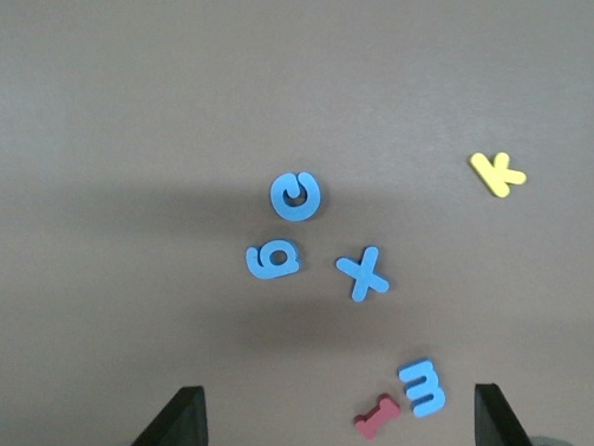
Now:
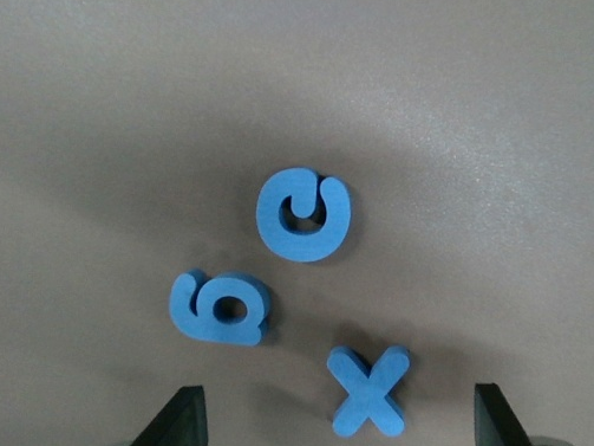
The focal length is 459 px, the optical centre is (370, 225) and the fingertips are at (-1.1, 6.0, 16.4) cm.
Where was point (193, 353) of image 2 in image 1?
[268, 287]
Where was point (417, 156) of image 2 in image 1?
[341, 145]
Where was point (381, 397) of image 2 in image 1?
[371, 273]
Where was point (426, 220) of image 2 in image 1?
[358, 175]
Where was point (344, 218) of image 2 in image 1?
[316, 190]
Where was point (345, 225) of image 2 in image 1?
[318, 193]
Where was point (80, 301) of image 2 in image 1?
[203, 282]
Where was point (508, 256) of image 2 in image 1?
[407, 176]
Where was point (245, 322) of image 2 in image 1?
[288, 261]
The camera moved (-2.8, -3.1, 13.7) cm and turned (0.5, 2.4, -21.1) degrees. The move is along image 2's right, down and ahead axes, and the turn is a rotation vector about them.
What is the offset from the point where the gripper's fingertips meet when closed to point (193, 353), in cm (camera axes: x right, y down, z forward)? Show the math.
Same point in image 1: (268, 287)
Lens distortion: small
Without the rotation = (268, 287) rotated by (-0.5, -2.4, 21.1) degrees = (231, 247)
Shift in y = 247 - 353 = -106 px
Pixels from centre = 247 - 225 = 22 px
Depth = (focal length × move down - pixels from centre × move ahead) / shift = (459 × (-3.1) - 22 × 13.7) / (-106) = (-1422.9 - 301.4) / (-106) = -1724.3 / (-106) = 16.3 cm
Right of the camera = (x - centre x) × depth / focal length = (193 - 370) × 16.3 / 459 = -6.3 cm
Down from the camera = (y - centre y) × depth / focal length = (353 - 225) × 16.3 / 459 = 4.5 cm
From the fingertips = (right, down, depth) - fingertips = (-6.3, 4.5, 16.3) - (-1.1, 6.0, 16.4) = (-5.2, -1.5, -0.1) cm
Between the fingers? no
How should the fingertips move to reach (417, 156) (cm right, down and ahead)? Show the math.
Same point in image 1: (341, 145)
Lens distortion: small
Without the rotation = (341, 145) rotated by (-0.5, -2.4, 21.1) degrees = (352, 140)
Shift in x = 352 - 417 = -65 px
Pixels from centre = 352 - 370 = -18 px
Depth = (focal length × move right - pixels from centre × move ahead) / shift = (459 × (-2.8) - (-18) × 13.7) / (-65) = (-1285.2 - (-246.6)) / (-65) = -1038.6 / (-65) = 16.0 cm
Right of the camera = (x - centre x) × depth / focal length = (417 - 370) × 16.0 / 459 = 1.6 cm
Down from the camera = (y - centre y) × depth / focal length = (156 - 225) × 16.0 / 459 = -2.4 cm
From the fingertips = (right, down, depth) - fingertips = (1.6, -2.4, 16.0) - (-1.1, 6.0, 16.4) = (2.7, -8.4, -0.4) cm
Between the fingers? no
